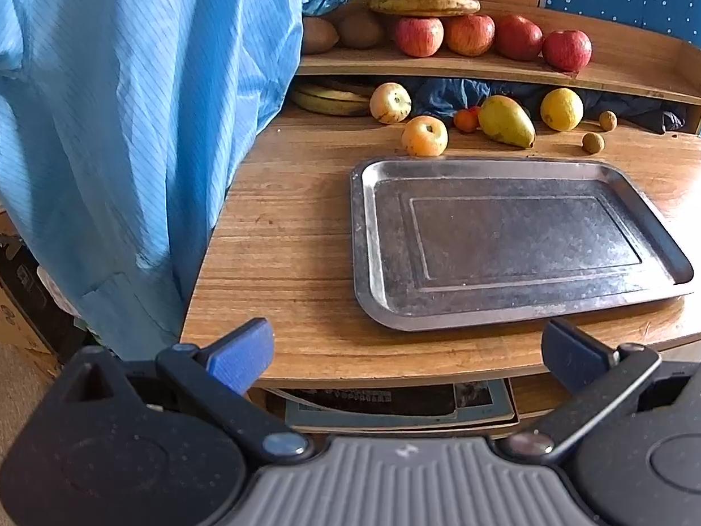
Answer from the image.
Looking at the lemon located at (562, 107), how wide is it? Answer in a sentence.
Side to side, the width of the lemon located at (562, 107) is about 2.1 inches.
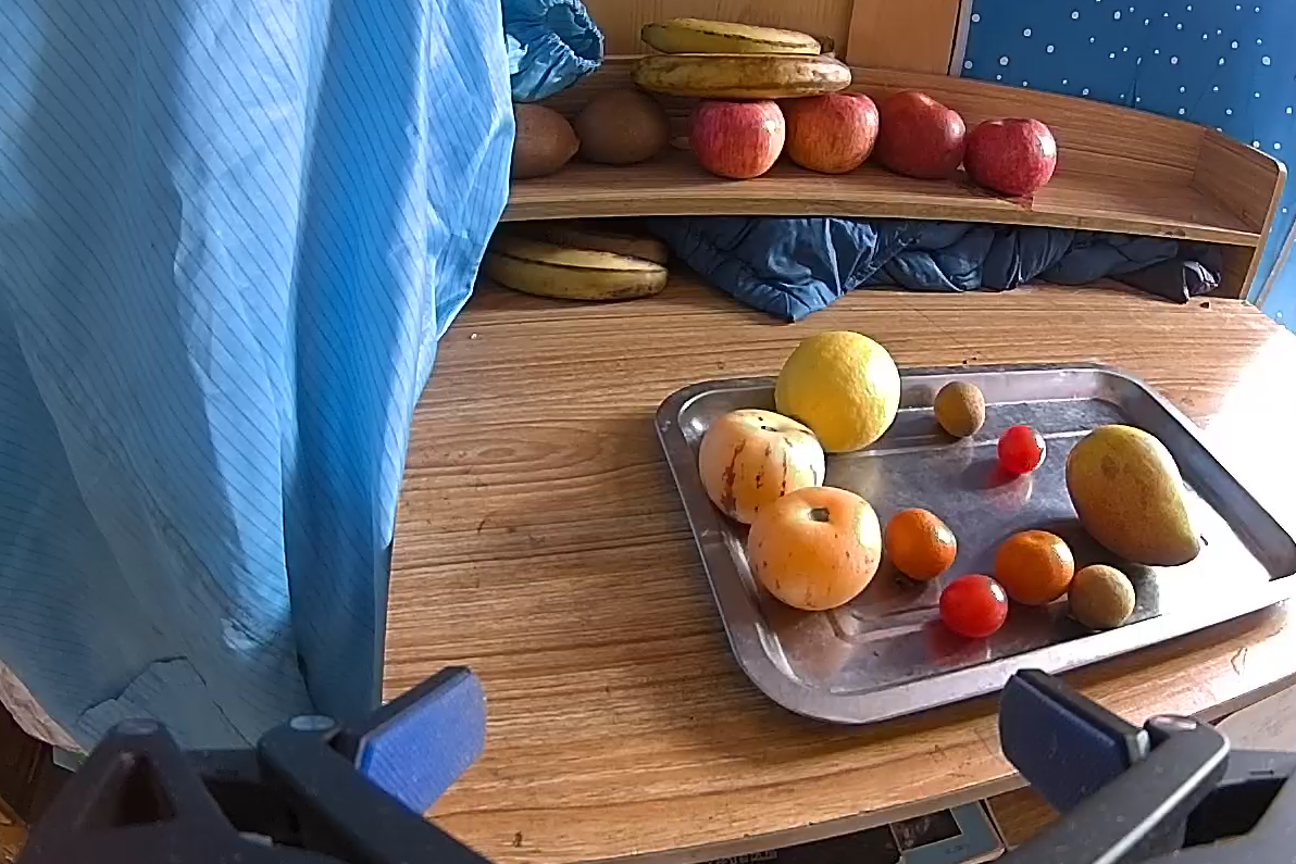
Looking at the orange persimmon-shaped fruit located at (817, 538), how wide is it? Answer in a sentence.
Side to side, the width of the orange persimmon-shaped fruit located at (817, 538) is about 1.8 inches.
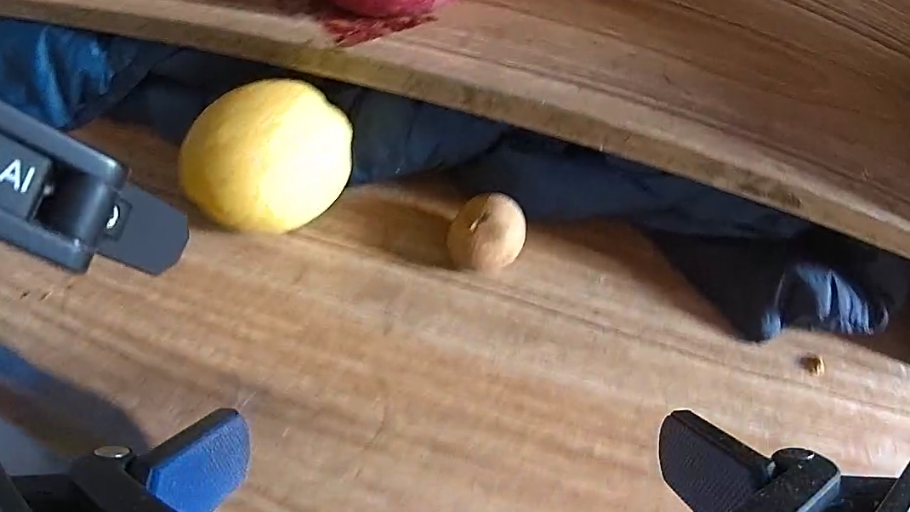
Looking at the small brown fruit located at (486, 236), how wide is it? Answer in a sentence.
Side to side, the width of the small brown fruit located at (486, 236) is about 1.1 inches.
